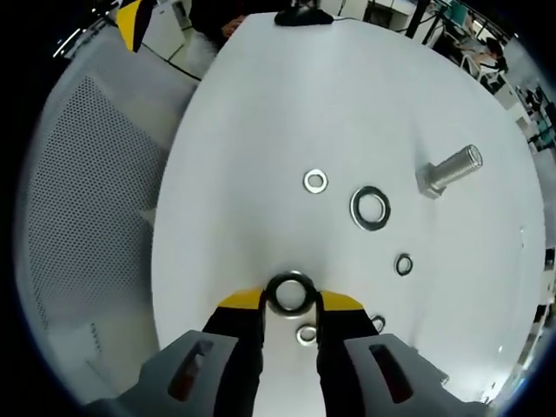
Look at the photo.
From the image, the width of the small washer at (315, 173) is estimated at 1.7 cm.
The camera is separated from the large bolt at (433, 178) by 11.3 cm.
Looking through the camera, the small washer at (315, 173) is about 13.4 cm away.
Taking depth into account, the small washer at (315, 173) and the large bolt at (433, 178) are 10.1 cm apart.
